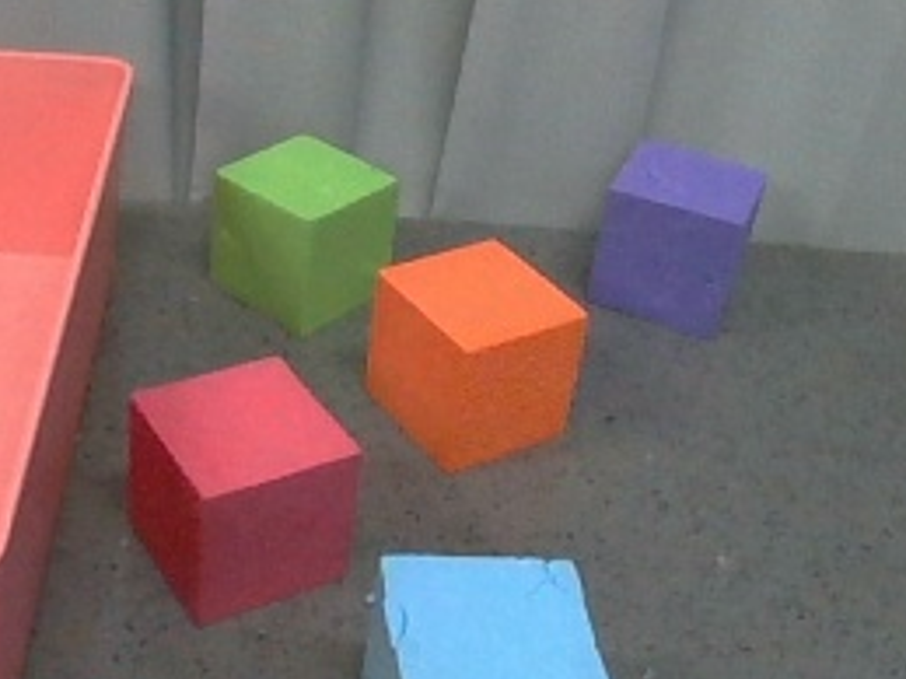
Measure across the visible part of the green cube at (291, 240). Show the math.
Actual span ≈ 8.2 cm
Edge pixels: (259, 309), (334, 151)
Span in the image = sqrt((334 - 259)^2 + (309 - 151)^2) = 175 px
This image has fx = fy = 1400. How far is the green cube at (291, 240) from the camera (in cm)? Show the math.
Depth = focal length * actual span / span in the image = 1400 * 8.2 / 175 = 65.6 cm
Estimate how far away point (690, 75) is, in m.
0.690
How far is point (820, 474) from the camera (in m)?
0.571
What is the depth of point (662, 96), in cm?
69.8
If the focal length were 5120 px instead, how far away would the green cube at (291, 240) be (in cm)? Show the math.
Depth = focal length * actual span / span in the image = 5120 * 8.2 / 175 = 239.9 cm
